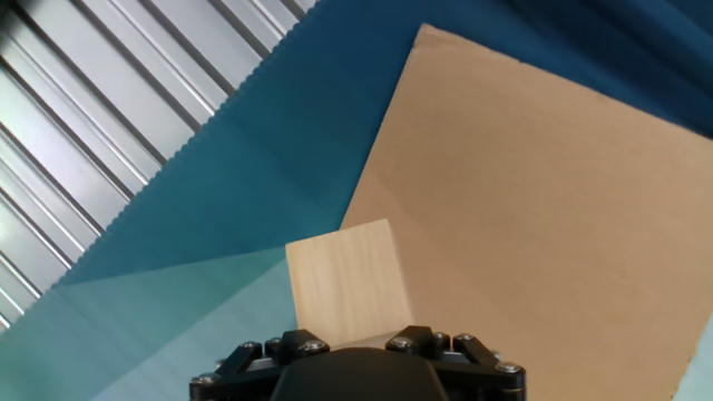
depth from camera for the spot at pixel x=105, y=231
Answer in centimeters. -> 41.3 centimeters
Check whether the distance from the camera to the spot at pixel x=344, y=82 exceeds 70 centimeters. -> Nope
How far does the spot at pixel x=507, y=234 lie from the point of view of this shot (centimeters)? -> 38.4 centimeters
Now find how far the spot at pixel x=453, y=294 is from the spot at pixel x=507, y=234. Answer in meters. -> 0.062 meters
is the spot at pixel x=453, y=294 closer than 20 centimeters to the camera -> Nope
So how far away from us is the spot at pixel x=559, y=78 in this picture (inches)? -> 14.6 inches
